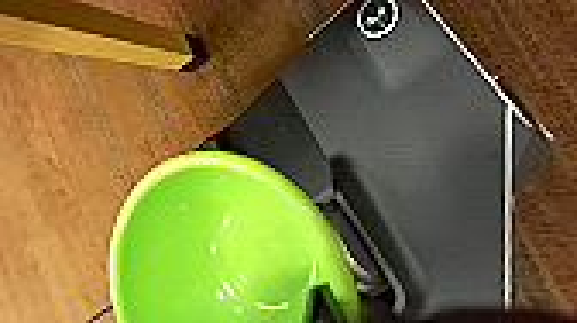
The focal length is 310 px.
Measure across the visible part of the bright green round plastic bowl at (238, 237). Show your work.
True size: about 10.1 cm
Opposite edges: (115, 237), (331, 237)
Apparent size = 331 - 115 = 216 px
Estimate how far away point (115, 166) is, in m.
1.240
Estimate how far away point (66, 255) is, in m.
1.558
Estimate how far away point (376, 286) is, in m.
0.402
